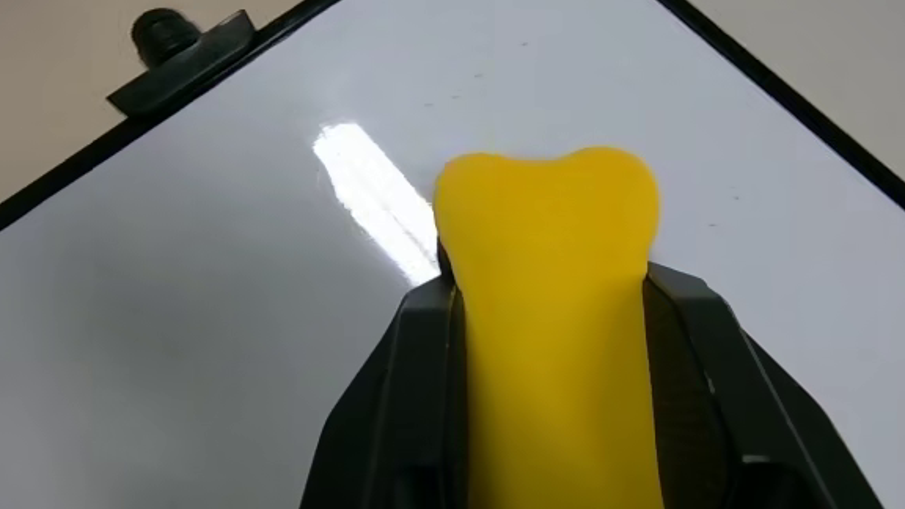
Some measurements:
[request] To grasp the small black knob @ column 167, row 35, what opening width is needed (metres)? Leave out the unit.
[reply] 0.011
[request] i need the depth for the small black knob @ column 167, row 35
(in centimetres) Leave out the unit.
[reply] 12.2
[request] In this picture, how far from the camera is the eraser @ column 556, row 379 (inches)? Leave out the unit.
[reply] 3.4
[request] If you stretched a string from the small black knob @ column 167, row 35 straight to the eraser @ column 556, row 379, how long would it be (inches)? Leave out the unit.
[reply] 4.0
